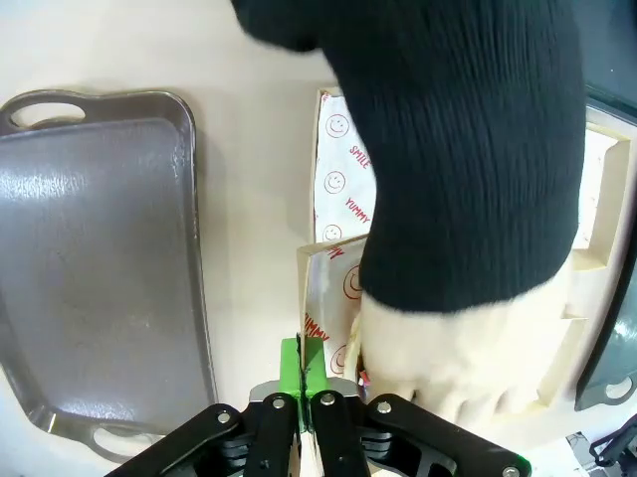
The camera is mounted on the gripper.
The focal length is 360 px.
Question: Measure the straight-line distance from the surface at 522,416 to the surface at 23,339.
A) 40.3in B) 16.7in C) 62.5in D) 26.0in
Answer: D

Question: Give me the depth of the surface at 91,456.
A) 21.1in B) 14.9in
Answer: B

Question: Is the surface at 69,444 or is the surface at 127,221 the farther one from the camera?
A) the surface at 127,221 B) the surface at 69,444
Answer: B

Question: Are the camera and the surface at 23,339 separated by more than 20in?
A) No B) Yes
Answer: A

